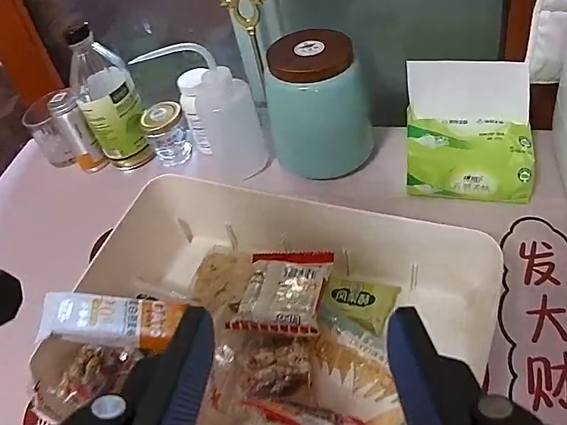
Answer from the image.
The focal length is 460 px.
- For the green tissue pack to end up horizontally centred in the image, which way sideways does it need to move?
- left
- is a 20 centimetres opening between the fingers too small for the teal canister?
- no
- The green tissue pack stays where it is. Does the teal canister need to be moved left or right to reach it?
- right
